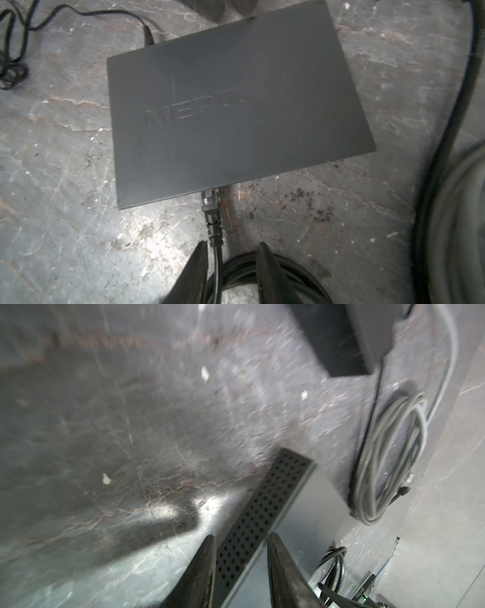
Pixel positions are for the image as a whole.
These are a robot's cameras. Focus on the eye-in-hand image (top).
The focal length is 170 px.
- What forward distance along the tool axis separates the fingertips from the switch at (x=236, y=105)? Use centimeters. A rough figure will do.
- 6 centimeters
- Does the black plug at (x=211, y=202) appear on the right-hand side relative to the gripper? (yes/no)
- no
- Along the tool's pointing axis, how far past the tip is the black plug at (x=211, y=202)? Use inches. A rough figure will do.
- 1 inch
